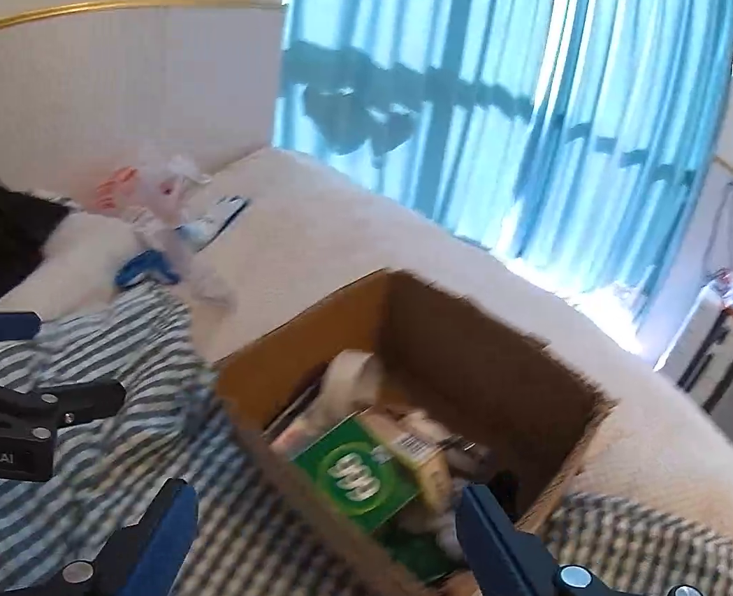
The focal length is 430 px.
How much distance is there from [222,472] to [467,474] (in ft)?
0.81

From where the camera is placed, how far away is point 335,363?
1.362 ft

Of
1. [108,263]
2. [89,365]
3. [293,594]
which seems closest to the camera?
[293,594]

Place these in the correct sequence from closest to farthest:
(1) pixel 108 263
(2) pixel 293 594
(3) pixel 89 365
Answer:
(2) pixel 293 594 < (3) pixel 89 365 < (1) pixel 108 263

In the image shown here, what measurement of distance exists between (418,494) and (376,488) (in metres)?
0.04

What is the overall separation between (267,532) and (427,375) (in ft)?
0.78

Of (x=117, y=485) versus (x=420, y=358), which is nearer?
(x=117, y=485)

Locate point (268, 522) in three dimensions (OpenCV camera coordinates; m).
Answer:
(-0.092, 0.213, 0.363)

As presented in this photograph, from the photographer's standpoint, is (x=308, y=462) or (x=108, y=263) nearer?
(x=308, y=462)

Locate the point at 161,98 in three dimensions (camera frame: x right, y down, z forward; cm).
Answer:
(-45.3, -48.6, 84.5)

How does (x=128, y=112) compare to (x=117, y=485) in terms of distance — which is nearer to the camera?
(x=117, y=485)

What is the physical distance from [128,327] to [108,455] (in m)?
0.18

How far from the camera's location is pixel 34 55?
1.718 feet

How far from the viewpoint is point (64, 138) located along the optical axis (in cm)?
67.9

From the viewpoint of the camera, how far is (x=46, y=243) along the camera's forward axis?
53.4 cm

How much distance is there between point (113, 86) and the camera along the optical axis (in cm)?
72.0

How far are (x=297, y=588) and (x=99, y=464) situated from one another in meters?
0.23

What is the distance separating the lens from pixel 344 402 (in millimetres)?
402

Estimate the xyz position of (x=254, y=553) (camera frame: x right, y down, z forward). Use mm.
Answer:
(-98, 227, 328)

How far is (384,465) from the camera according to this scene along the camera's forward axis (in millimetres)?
331

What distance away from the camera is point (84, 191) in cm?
77.3

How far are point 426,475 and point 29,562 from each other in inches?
13.72

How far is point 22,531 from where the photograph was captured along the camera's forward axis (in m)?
0.24
